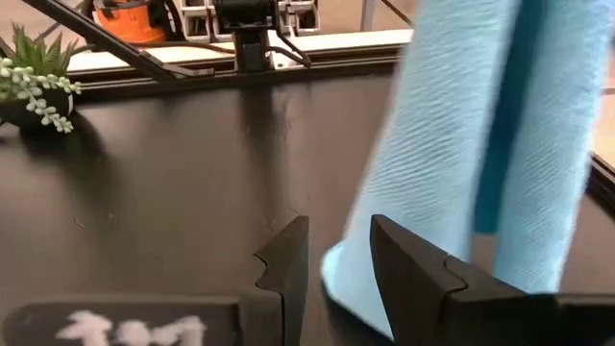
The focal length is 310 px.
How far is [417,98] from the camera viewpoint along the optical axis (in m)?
0.164

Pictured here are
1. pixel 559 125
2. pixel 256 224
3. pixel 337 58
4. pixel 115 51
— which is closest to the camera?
pixel 559 125

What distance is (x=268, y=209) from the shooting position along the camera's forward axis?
0.329 m

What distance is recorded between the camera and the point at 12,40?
384mm

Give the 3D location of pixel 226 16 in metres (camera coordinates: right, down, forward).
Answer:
(-0.121, -0.230, 0.450)

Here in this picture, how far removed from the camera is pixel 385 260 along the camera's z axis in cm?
8.7

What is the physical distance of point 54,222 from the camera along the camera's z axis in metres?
0.314

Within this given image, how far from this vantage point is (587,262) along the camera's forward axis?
0.934 ft

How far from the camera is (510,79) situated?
17.7cm

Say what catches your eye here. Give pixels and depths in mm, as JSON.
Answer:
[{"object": "towel", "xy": [472, 144], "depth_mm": 163}]

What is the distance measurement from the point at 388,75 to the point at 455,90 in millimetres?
406

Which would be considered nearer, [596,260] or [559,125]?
[559,125]

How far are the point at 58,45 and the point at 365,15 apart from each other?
233.9cm

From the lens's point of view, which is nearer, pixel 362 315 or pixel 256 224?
pixel 362 315

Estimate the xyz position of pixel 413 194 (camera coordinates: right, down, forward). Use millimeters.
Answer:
(58, 11, 173)

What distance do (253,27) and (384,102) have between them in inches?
9.11

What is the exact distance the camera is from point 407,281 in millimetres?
74

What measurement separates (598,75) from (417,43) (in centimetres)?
9.2
